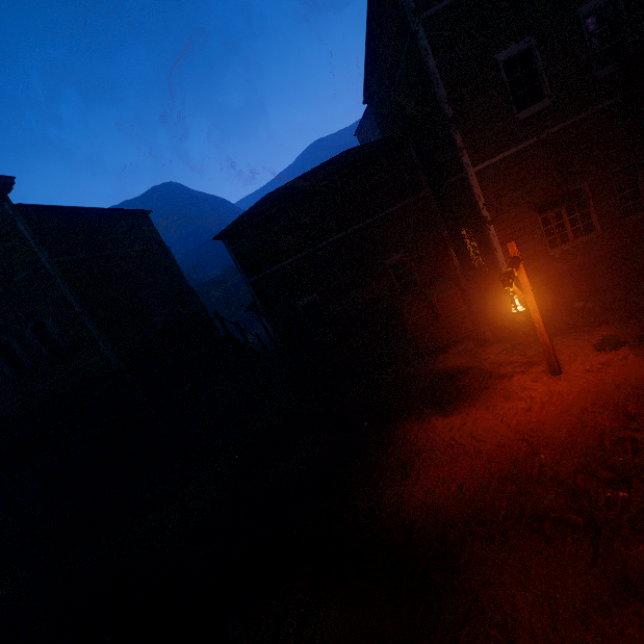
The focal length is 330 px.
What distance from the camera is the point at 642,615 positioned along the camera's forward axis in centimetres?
371

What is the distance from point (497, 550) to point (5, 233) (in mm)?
17346

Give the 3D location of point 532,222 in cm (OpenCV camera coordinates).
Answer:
(608, -289, 954)

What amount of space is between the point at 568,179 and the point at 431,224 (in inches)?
171

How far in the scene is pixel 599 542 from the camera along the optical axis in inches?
177

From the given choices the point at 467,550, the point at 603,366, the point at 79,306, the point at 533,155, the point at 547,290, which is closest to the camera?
the point at 467,550

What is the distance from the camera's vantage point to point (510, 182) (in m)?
9.30

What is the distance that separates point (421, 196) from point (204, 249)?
210ft

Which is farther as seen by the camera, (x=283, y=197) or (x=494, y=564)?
(x=283, y=197)

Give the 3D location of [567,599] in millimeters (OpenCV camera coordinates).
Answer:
(3039, 3428, 4116)

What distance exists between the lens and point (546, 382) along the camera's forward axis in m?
7.74

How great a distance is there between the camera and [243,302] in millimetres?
38188

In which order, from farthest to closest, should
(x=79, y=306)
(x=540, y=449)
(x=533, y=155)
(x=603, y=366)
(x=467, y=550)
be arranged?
1. (x=79, y=306)
2. (x=533, y=155)
3. (x=603, y=366)
4. (x=540, y=449)
5. (x=467, y=550)

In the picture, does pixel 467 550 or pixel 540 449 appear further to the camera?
pixel 540 449

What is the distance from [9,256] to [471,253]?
17.4 metres

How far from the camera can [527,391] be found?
7.74 metres

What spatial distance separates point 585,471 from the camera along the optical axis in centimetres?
543

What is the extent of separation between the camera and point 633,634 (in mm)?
3609

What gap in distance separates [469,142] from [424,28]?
9.91ft

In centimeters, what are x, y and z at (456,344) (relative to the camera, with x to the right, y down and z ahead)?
(463, 78, 1142)

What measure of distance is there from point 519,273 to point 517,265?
57cm

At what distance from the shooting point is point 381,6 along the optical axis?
1027cm

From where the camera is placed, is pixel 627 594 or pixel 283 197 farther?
pixel 283 197
